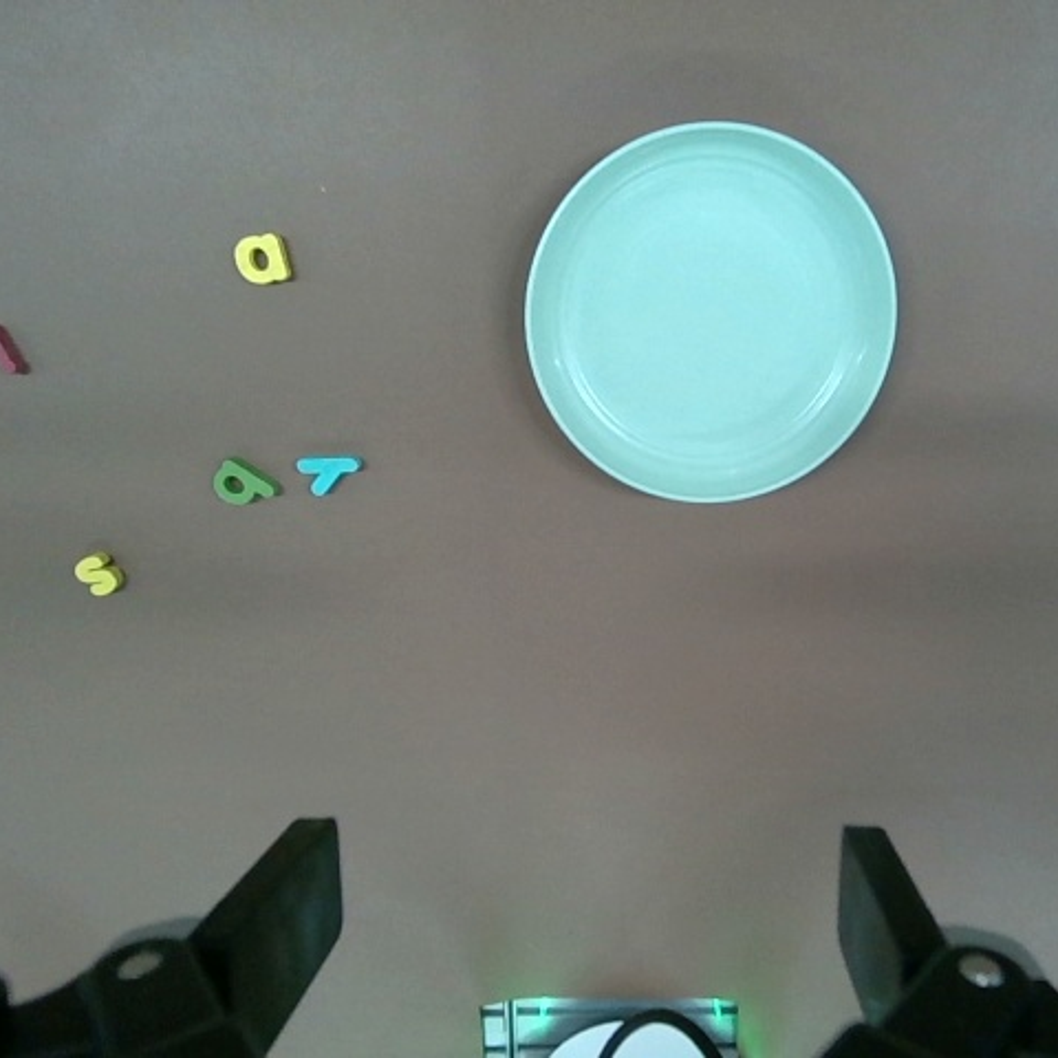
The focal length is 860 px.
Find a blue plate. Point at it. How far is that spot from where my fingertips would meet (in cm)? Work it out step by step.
Where the fingertips would meet: at (597, 843), depth ~ 16.4 cm
Blue plate: at (715, 296), depth ~ 47.0 cm
Forward = object depth - fingertip depth = 47.0 - 16.4 = 30.6 cm
Right of the fingertips ~ 4.5 cm
Down from the fingertips ~ -19.0 cm
Distance = sqrt(forward**2 + right**2 + down**2) = sqrt(30.6**2 + 4.5**2 + (-19.0)**2) = 36.3 cm
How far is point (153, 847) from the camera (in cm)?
59.2
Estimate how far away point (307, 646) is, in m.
0.541
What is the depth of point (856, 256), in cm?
45.2
